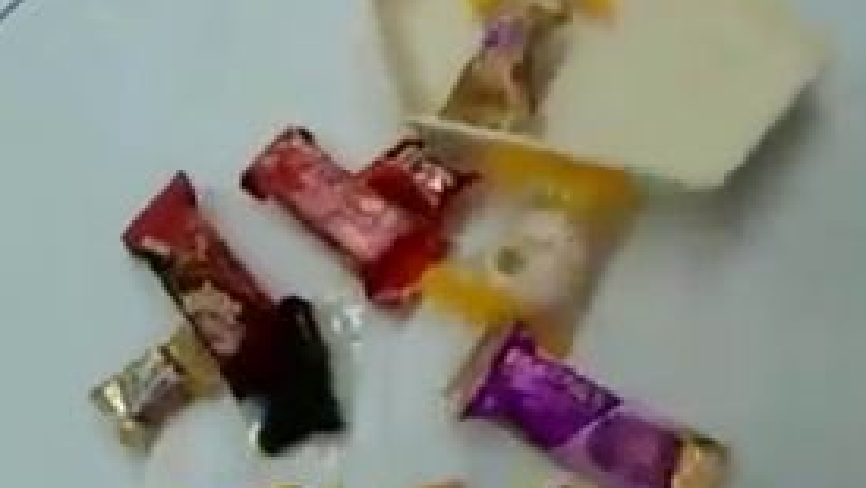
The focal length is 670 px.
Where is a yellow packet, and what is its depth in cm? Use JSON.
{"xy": [536, 269], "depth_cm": 21.1}
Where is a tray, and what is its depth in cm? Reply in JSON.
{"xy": [669, 92], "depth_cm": 28.1}
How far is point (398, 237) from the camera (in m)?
0.229
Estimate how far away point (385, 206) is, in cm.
23.8
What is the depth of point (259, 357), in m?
0.205
